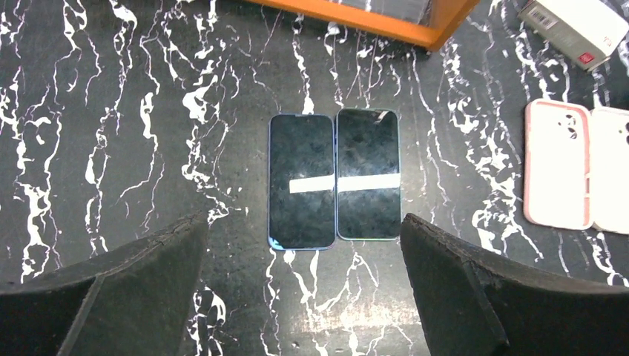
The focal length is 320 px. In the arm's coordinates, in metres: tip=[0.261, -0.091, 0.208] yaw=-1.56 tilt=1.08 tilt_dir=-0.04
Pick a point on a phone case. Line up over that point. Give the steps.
Phone case: at (558, 133)
Where the gripper would land: (288, 234)
Gap right in the picture: about 0.324 m
Gap up in the picture: about 0.122 m
Picture right, in the arm's axes = (cos(yaw), sin(yaw)) = (cos(-1.56), sin(-1.56)) = (0.011, -1.000)
Picture up, in the arm's axes = (-sin(yaw), cos(yaw)) = (1.000, 0.011)
Move = gap right * picture right + gap up * picture up = 0.324 * (0.011, -1.000) + 0.122 * (1.000, 0.011) = (0.126, -0.323) m
Target = tip + move = (0.261, -0.091) + (0.126, -0.323) = (0.387, -0.414) m
Distance to move = sqrt(0.126^2 + (-0.323)^2) = 0.347 m
Lined up to begin with (within 0.02 m)? 0.347 >= 0.02, so no
